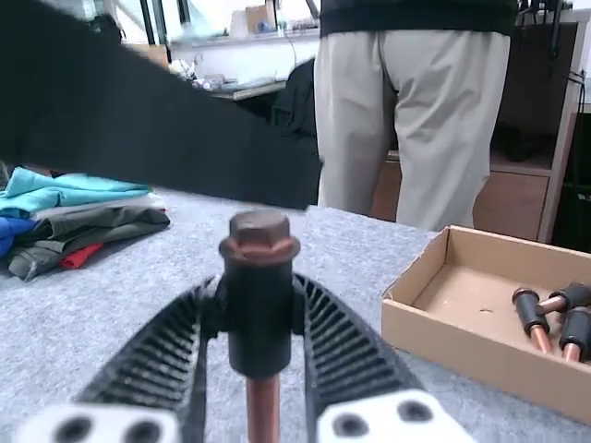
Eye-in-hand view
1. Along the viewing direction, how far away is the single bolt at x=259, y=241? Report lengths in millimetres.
110 millimetres
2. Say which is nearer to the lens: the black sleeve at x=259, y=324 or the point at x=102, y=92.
The point at x=102, y=92
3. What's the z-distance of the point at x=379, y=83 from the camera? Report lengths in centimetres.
77.5 centimetres
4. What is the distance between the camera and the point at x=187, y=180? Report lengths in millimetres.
111 millimetres
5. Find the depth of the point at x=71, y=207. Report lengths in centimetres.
48.9 centimetres
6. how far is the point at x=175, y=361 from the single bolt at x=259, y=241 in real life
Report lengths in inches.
1.4 inches
